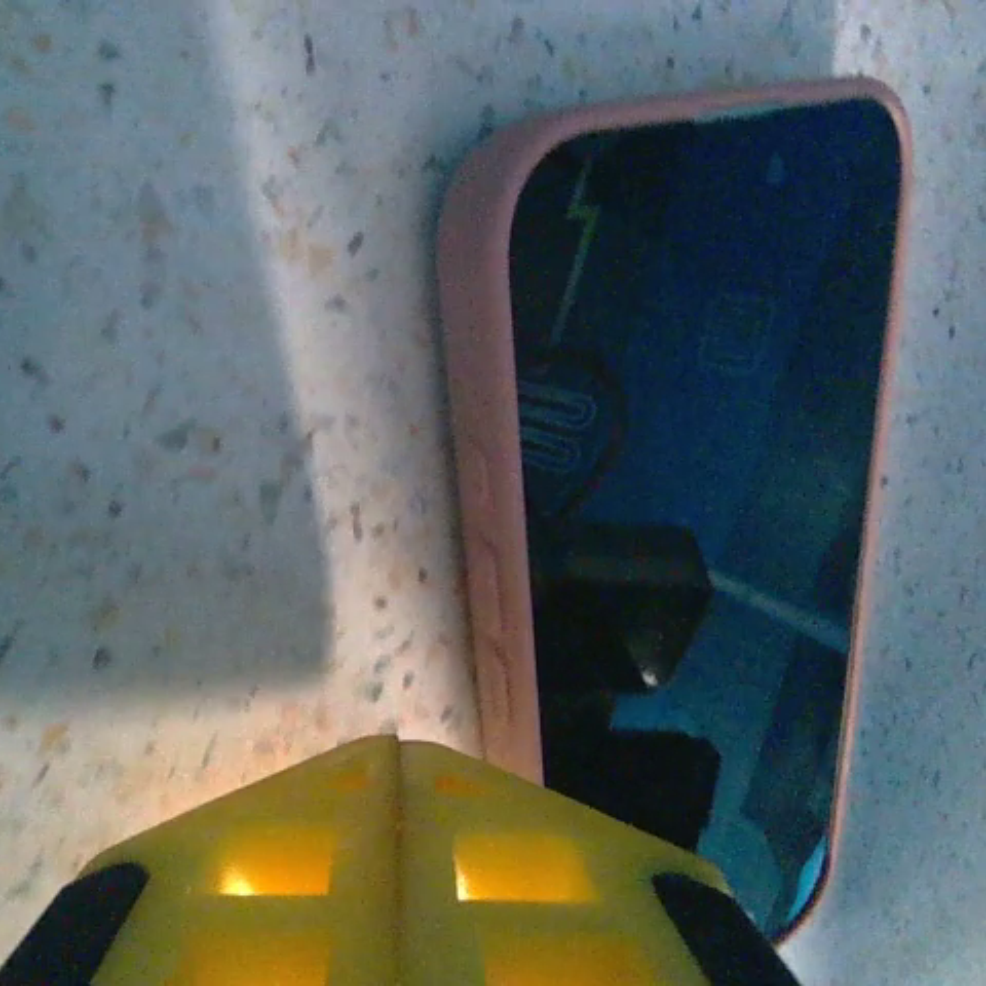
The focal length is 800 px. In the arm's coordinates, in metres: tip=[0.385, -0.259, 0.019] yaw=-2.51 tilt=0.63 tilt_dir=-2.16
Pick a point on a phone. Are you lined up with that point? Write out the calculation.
Phone: at (715, 473)
Where the gripper would land if lowered vertically: (367, 758)
Error right in the image ≈ 0.048 m
Error up in the image ≈ 0.032 m
Image right, in the arm's axes = (cos(yaw), sin(yaw)) = (cos(-2.51), sin(-2.51)) = (-0.807, -0.590)
Image up, in the arm's axes = (-sin(yaw), cos(yaw)) = (0.590, -0.807)
Move = error right · image right + error up · image up = 0.048 · (-0.807, -0.590) + 0.032 · (0.590, -0.807) = (-0.020, -0.054) m
Target = tip + move = (0.385, -0.259) + (-0.020, -0.054) = (0.365, -0.313) m
Length of the move = √((-0.020)² + (-0.054)²) = 0.058 m
Lined up (within 0.02 m)? 0.058 ≥ 0.02, so no
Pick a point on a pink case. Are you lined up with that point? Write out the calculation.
Pink case: at (473, 512)
Where the gripper would land if lowered vertically: (367, 758)
Error right in the image ≈ 0.012 m
Error up in the image ≈ 0.031 m
Image right, in the arm's axes = (cos(yaw), sin(yaw)) = (cos(-2.51), sin(-2.51)) = (-0.807, -0.590)
Image up, in the arm's axes = (-sin(yaw), cos(yaw)) = (0.590, -0.807)
Move = error right · image right + error up · image up = 0.012 · (-0.807, -0.590) + 0.031 · (0.590, -0.807) = (0.009, -0.032) m
Target = tip + move = (0.385, -0.259) + (0.009, -0.032) = (0.394, -0.291) m
Length of the move = √(0.009² + (-0.032)²) = 0.033 m
Lined up (within 0.02 m)? 0.033 ≥ 0.02, so no
